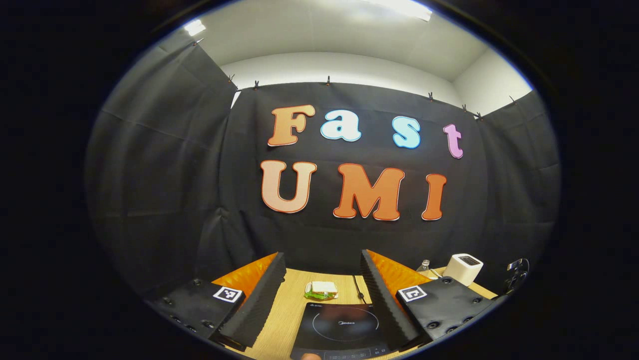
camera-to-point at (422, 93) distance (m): 0.89
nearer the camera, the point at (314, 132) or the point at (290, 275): point at (290, 275)
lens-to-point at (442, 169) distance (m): 0.73
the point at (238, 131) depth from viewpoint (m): 0.86
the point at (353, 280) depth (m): 0.67
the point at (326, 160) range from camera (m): 0.82
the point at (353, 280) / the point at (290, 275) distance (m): 0.33
